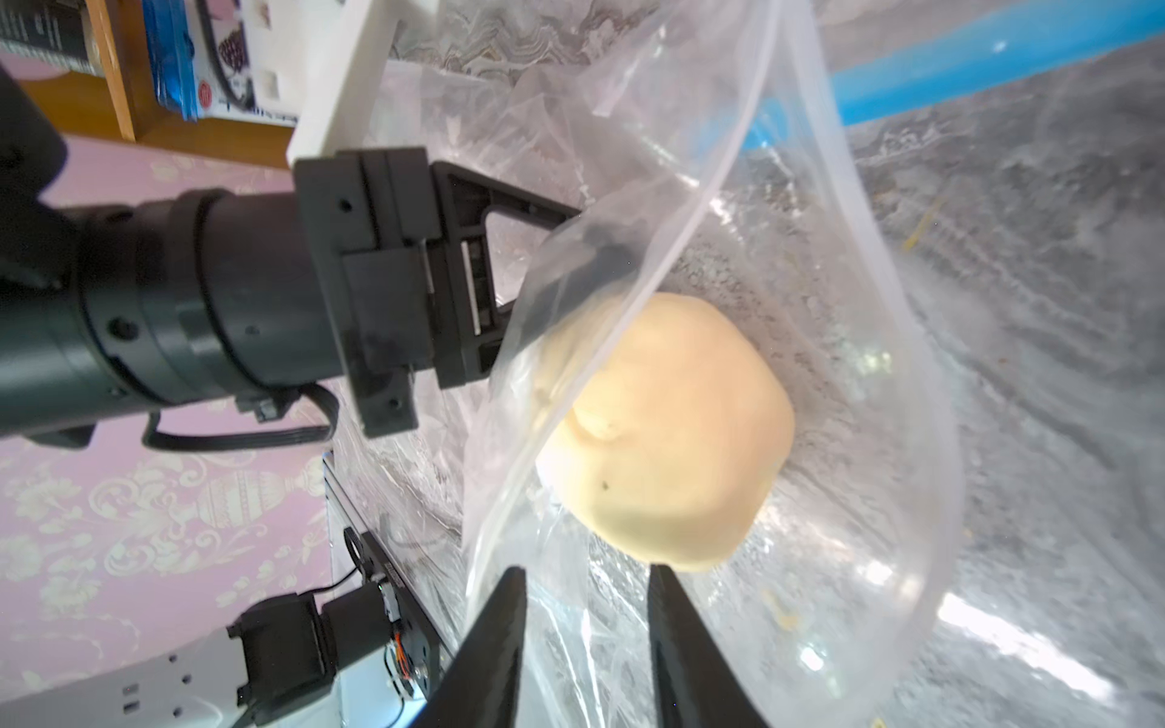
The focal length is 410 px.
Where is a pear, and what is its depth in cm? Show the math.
Location: (662, 429)
Edges: (608, 543), (749, 341)
Span in the image = sqrt((749 - 608)**2 + (543 - 341)**2) = 246 px
True span ~ 6.9 cm
Depth = focal length * true span / span in the image = 410 * 6.9 / 246 = 11.5 cm
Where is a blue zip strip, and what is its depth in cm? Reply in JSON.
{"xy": [982, 56], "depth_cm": 9.5}
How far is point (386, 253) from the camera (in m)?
0.096
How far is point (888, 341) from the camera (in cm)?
11.4
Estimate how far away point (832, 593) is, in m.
0.131
